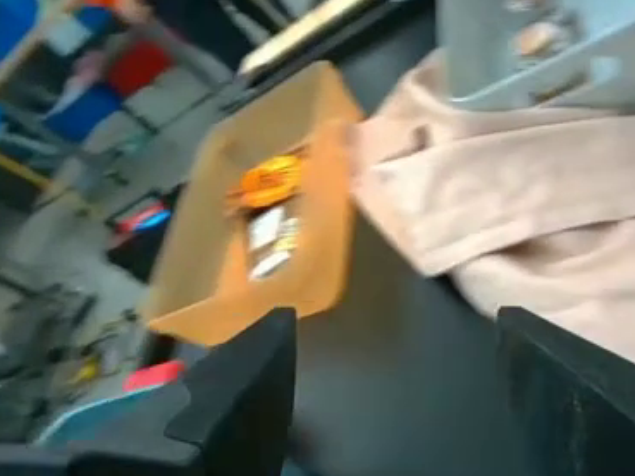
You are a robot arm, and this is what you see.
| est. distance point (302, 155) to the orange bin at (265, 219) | 85 millimeters |
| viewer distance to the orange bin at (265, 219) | 572 millimeters |
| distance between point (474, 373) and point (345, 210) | 201 millimeters |
